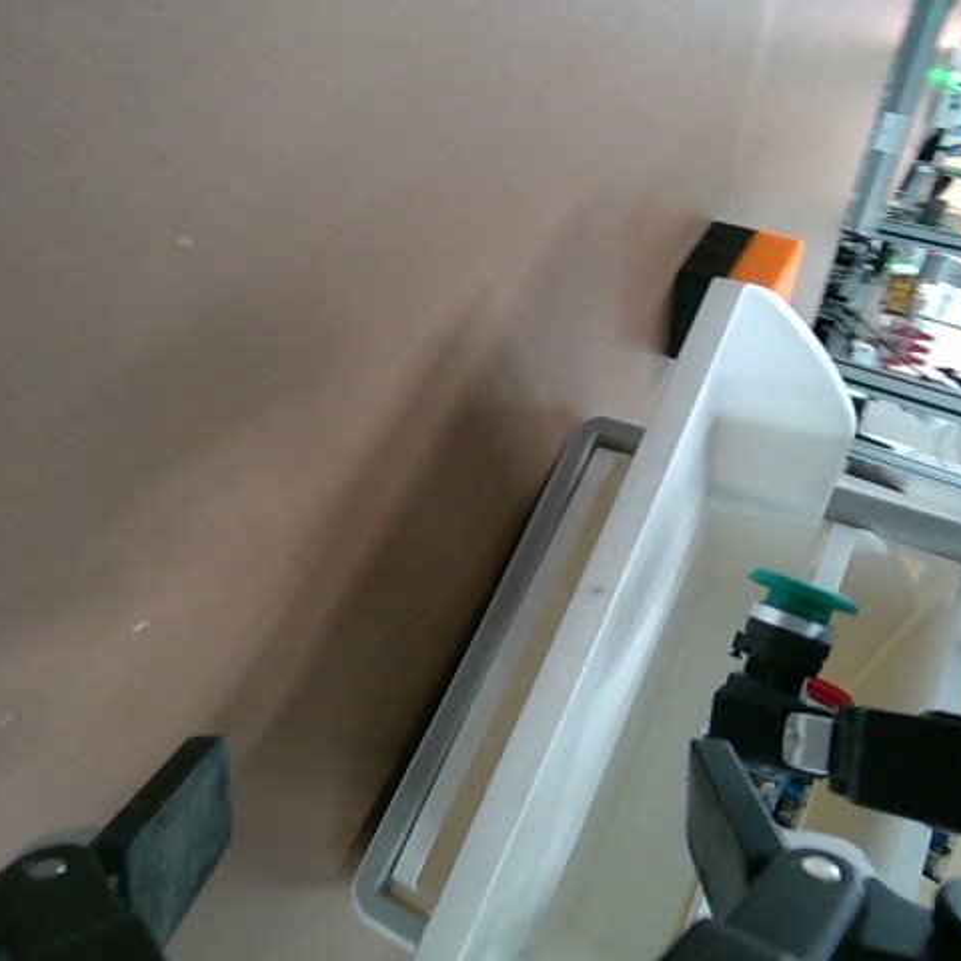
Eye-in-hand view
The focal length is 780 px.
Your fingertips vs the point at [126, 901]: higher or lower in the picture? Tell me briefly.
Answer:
The fingertips are higher in the picture.
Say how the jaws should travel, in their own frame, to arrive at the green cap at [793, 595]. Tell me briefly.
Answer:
Roughly 5.0 inches to the right, 0.2 inches up and 6.1 inches forward.
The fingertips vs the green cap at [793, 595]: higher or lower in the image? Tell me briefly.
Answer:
In the image, the fingertips appear lower than the green cap at [793, 595].
